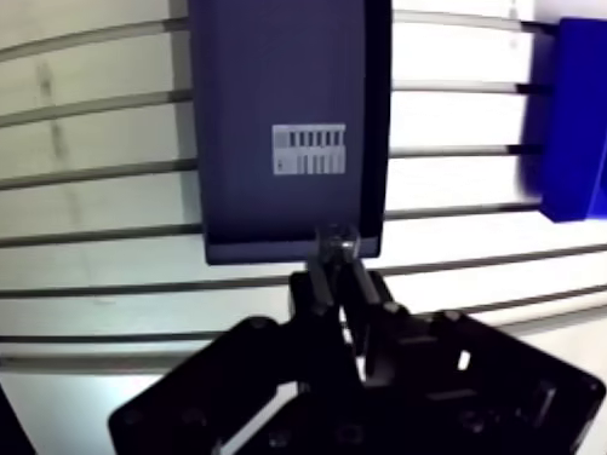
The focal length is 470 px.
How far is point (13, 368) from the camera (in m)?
0.395
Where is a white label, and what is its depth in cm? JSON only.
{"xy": [307, 144], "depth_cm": 31.5}
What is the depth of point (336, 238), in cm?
17.1
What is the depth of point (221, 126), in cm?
30.9
